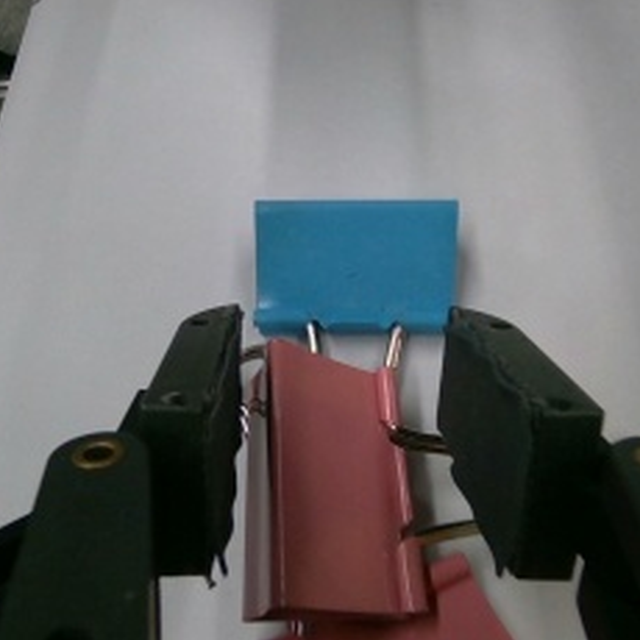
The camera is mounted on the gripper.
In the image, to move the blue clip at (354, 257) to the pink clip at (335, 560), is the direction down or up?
down
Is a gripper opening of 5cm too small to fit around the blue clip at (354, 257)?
no
